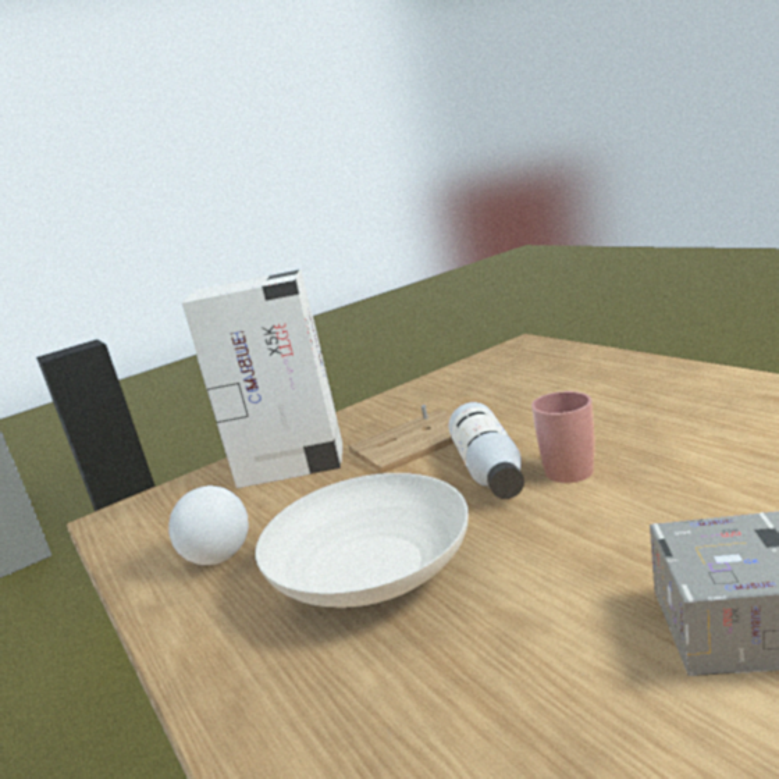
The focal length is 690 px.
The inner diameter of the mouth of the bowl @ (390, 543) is 16.3 cm.
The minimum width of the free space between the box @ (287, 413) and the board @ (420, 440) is 0.9 cm.
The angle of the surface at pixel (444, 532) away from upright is 56 degrees.
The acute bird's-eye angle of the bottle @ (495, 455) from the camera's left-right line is 84 degrees.
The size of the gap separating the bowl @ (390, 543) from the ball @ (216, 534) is 3.5 cm.
